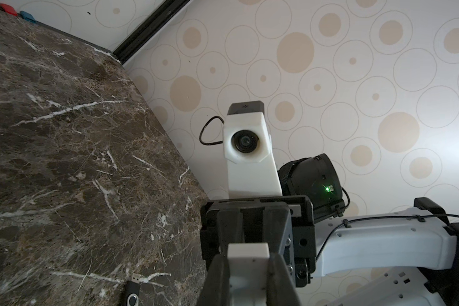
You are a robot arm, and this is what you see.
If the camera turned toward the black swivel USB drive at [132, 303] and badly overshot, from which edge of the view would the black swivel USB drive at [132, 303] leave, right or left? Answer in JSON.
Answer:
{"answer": "right"}
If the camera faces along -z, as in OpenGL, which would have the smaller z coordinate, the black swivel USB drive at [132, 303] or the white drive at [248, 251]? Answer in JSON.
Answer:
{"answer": "the black swivel USB drive"}
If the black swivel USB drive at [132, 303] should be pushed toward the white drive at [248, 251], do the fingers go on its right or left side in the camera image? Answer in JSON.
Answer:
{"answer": "left"}
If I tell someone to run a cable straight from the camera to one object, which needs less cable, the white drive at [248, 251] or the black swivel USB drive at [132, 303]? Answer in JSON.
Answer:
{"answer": "the white drive"}
